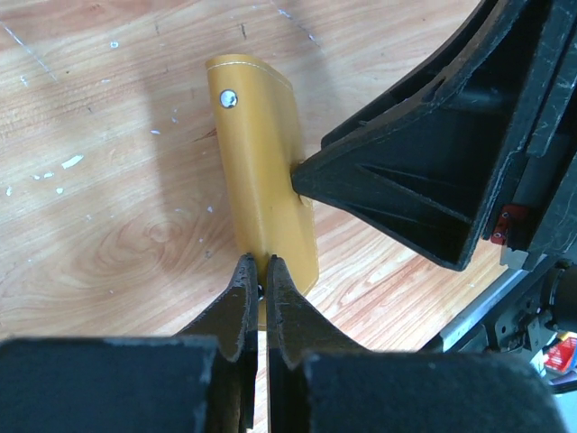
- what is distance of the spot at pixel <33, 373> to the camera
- 3.0 cm
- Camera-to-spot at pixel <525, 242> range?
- 13.1 cm
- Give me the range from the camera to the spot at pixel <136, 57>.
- 17.1 cm
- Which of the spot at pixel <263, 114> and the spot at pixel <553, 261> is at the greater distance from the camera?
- the spot at pixel <553, 261>
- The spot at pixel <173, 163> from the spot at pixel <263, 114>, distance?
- 5.7 cm
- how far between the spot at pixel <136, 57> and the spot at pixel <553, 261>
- 39.2 cm
